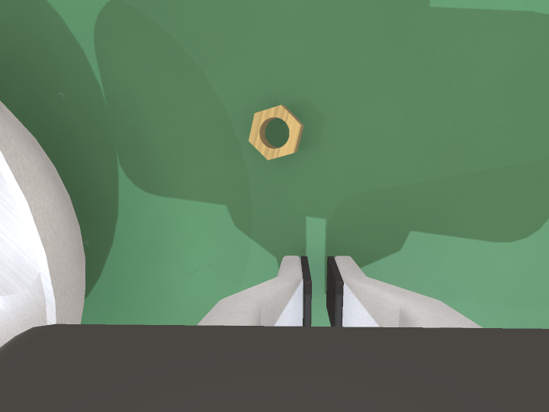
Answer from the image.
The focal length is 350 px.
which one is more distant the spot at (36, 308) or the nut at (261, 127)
The spot at (36, 308).

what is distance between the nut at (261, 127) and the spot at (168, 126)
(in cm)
3.8 centimeters.

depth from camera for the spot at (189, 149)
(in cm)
13.1 centimeters.

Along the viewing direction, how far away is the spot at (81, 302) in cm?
11.6 centimeters.

